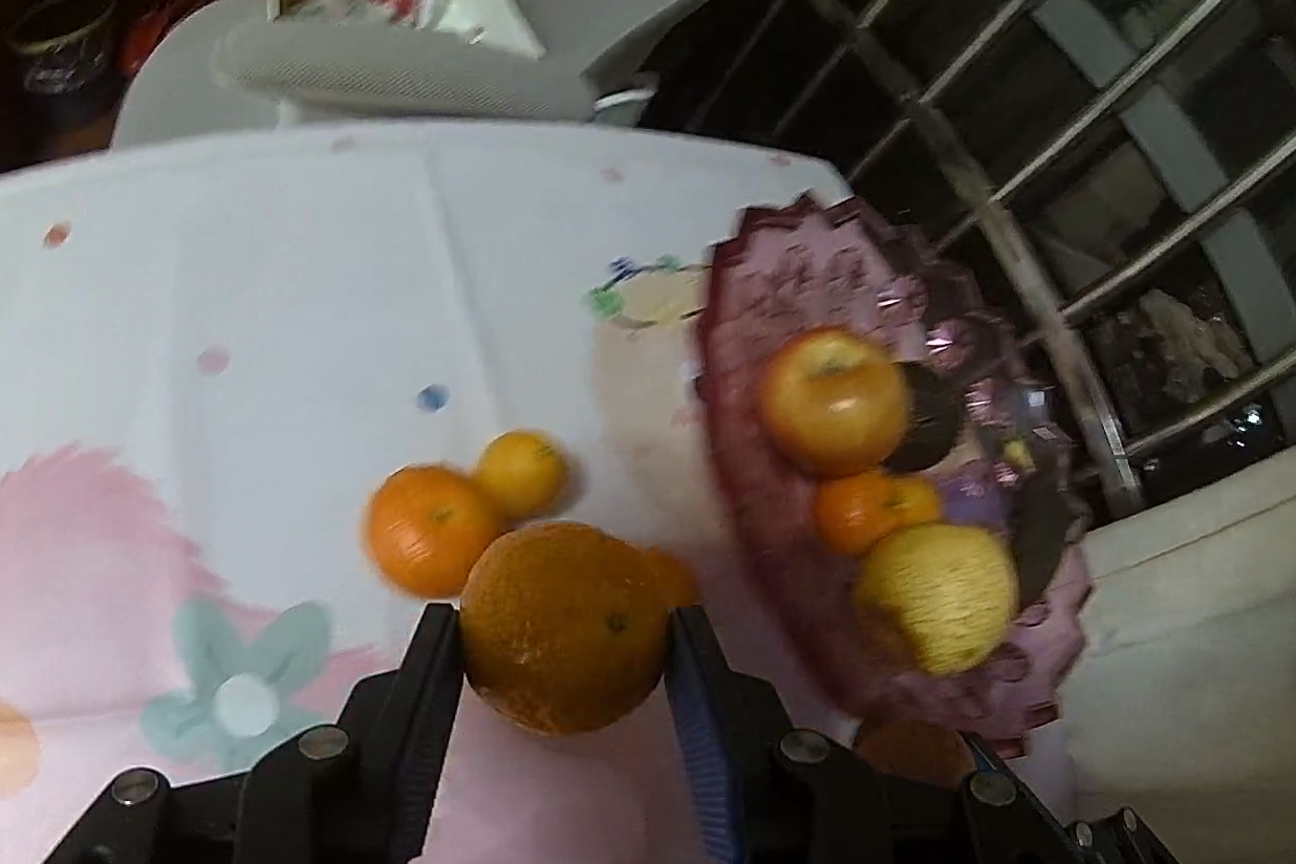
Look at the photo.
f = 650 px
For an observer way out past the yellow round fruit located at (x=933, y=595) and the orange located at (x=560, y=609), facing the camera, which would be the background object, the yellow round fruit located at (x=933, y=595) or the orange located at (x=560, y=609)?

the orange

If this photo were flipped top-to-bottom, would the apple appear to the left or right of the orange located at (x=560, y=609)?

right

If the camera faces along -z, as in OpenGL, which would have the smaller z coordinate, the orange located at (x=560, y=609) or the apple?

the apple

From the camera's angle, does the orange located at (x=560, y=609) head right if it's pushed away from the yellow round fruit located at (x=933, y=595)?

no

